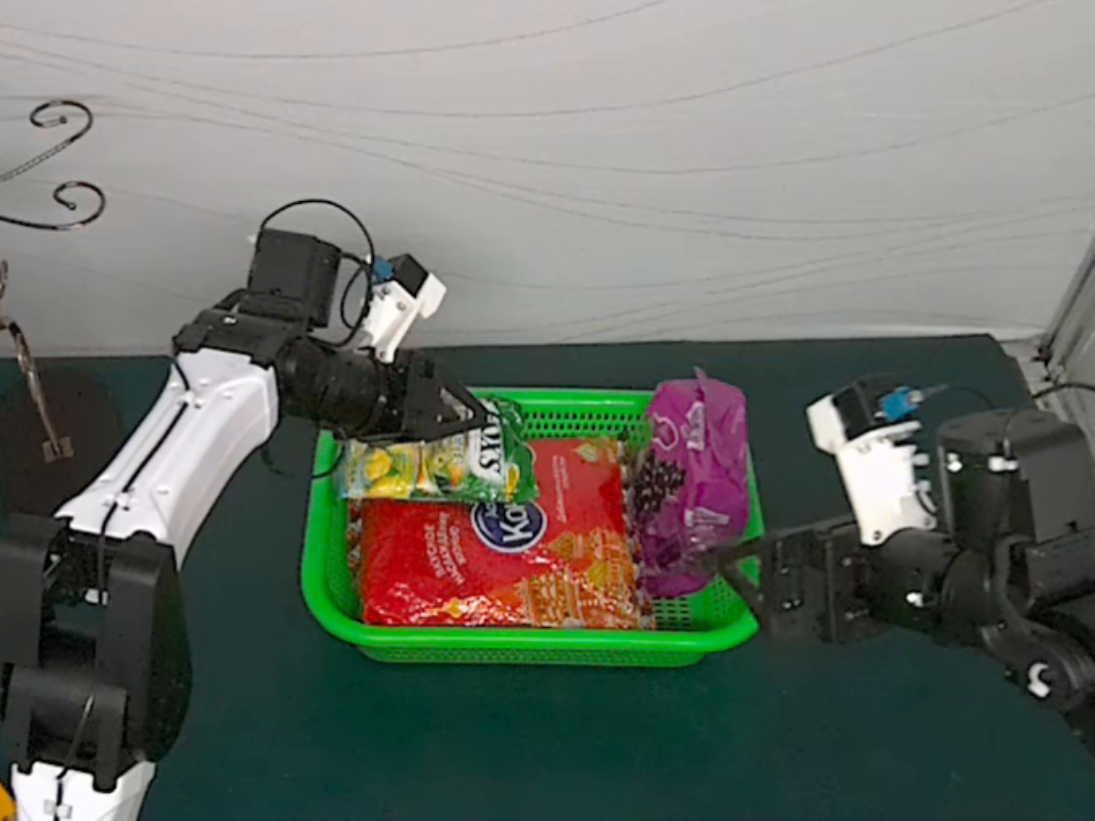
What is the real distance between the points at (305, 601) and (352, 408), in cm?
16.5
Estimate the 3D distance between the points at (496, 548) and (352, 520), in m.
0.13
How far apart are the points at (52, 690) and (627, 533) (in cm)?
52.5
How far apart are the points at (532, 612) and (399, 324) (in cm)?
24.9
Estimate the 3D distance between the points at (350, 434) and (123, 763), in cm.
37.3
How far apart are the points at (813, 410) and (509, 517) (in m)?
0.33
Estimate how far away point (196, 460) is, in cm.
67.8
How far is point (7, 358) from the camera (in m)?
1.03
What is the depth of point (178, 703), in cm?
65.6
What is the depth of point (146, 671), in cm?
60.2
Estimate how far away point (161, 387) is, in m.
0.73
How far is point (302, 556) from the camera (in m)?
0.96
